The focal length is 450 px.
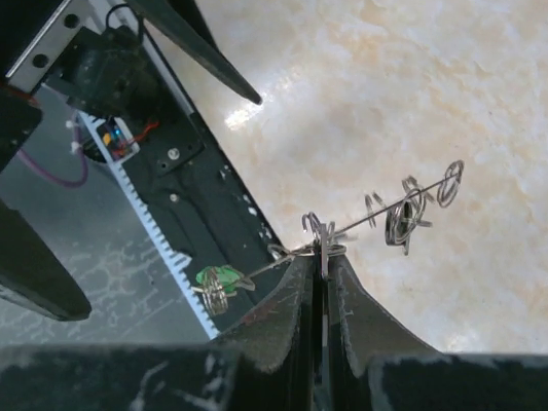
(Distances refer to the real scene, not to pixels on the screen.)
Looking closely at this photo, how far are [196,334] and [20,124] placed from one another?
40.4cm

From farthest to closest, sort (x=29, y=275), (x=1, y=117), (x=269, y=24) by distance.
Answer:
1. (x=269, y=24)
2. (x=1, y=117)
3. (x=29, y=275)

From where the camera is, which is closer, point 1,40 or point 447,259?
point 1,40

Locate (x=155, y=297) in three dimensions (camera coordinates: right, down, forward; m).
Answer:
(-0.139, 0.110, 0.561)

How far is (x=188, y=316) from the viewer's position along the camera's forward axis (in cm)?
54.9

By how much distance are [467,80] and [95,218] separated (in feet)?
1.580

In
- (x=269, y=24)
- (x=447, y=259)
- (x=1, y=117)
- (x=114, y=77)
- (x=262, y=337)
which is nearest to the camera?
(x=262, y=337)

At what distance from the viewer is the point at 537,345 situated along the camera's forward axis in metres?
0.449

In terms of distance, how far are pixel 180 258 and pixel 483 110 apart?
396 mm

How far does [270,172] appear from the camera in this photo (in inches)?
21.19

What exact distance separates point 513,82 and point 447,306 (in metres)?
0.265

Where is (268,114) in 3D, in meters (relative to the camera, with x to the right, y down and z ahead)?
(-0.004, -0.110, 0.543)

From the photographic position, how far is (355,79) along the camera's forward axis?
0.517 m

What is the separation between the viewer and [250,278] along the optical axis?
528 millimetres

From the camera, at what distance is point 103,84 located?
17.53 inches

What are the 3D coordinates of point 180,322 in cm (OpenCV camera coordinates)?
(-10.9, 13.9, 55.2)

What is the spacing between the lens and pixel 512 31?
0.472 meters

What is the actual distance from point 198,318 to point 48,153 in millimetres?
291

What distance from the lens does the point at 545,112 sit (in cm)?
45.8

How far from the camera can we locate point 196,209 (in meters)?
0.554

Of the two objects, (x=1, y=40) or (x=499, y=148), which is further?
(x=499, y=148)

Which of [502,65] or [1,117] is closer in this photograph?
[1,117]

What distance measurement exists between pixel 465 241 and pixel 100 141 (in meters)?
0.465
